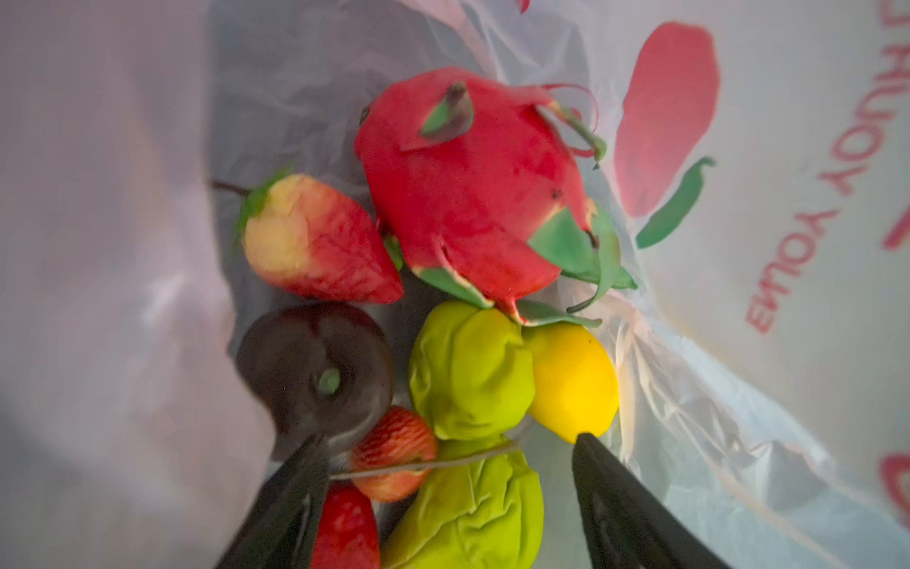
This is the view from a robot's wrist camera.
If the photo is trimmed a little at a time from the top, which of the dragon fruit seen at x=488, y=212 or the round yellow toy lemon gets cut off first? the dragon fruit
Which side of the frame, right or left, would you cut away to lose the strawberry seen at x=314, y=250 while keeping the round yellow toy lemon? left
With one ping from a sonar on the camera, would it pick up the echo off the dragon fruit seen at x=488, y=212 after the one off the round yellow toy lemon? no
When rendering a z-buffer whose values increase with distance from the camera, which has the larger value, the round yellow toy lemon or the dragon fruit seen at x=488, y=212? the round yellow toy lemon
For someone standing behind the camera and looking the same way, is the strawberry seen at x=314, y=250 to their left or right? left
